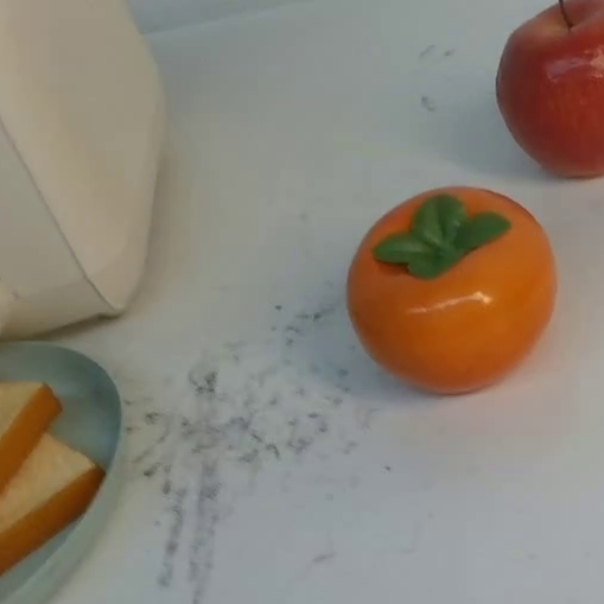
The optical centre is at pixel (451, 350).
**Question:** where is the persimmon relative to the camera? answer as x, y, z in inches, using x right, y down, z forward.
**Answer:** 0.0, -1.2, 15.5

